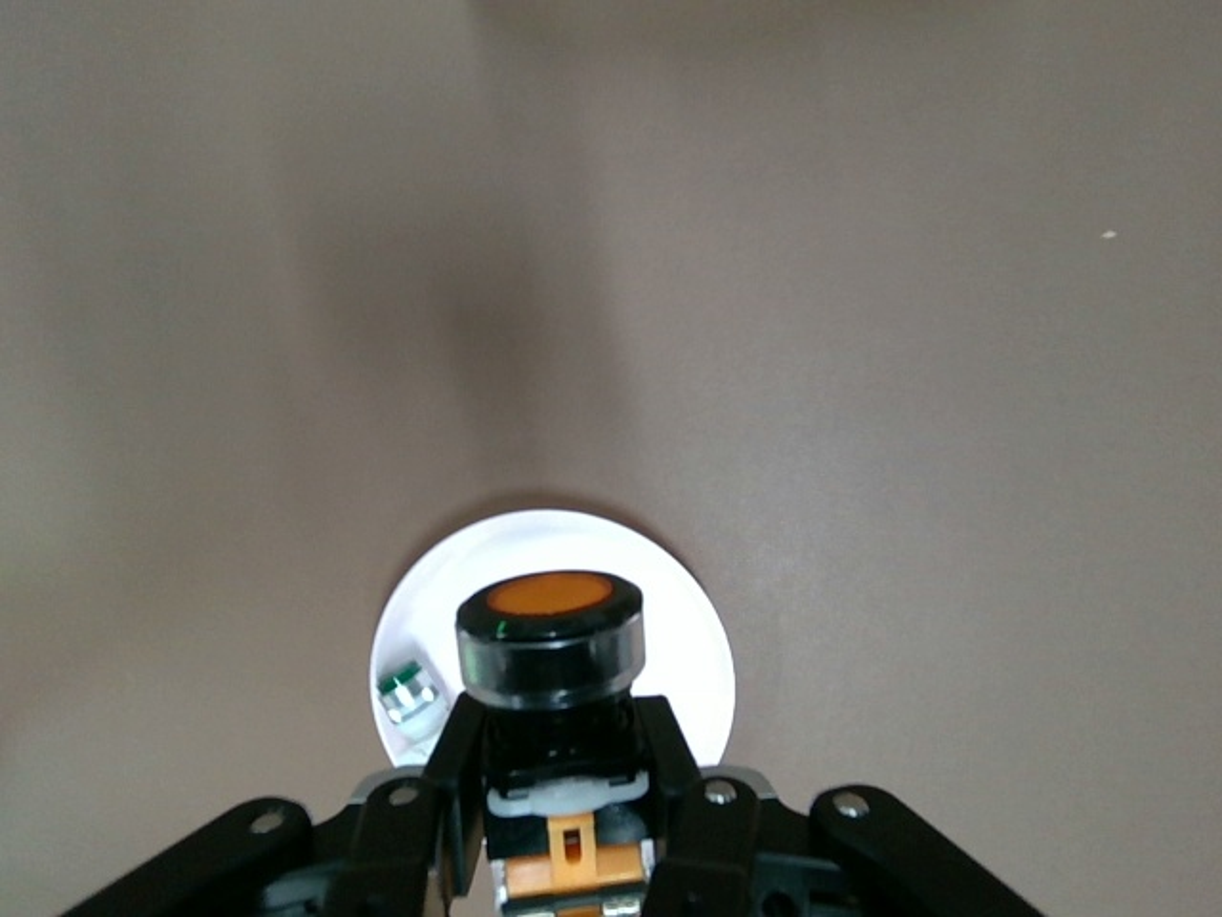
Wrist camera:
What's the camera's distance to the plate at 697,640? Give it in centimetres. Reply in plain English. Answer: That's 37.0 cm.
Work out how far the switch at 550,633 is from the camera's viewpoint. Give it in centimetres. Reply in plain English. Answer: That's 12.9 cm.
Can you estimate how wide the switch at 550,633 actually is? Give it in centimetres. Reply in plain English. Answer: Maybe 3.4 cm.
